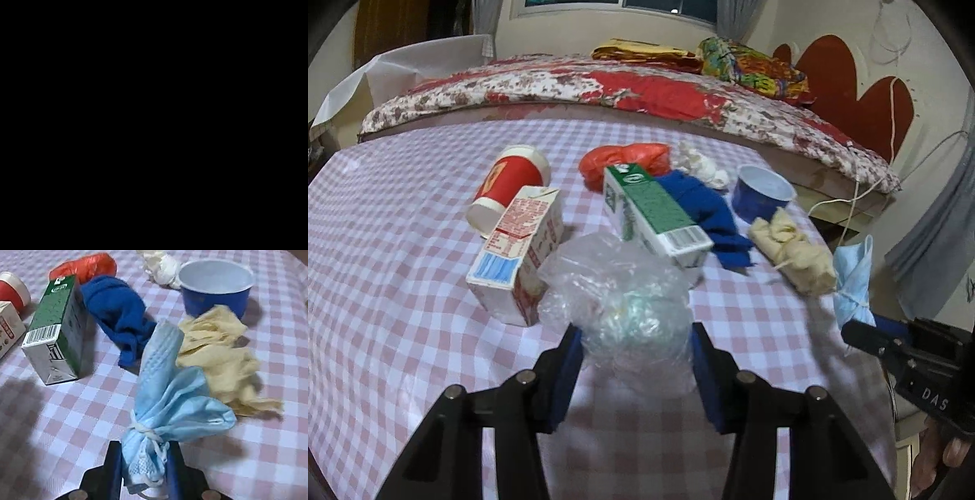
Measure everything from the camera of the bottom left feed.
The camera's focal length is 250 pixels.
| depth at the light-blue face mask at column 171, row 390 | 0.11 m |
| depth to the spot at pixel column 43, row 424 | 0.20 m |
| how much farther the spot at pixel column 53, row 264 is than the spot at pixel column 79, row 356 | 0.20 m |
| the spot at pixel column 5, row 375 observed depth | 0.25 m |
| viewer distance to the spot at pixel column 90, row 417 | 0.20 m |
| the spot at pixel column 287, row 388 z-depth | 0.20 m |
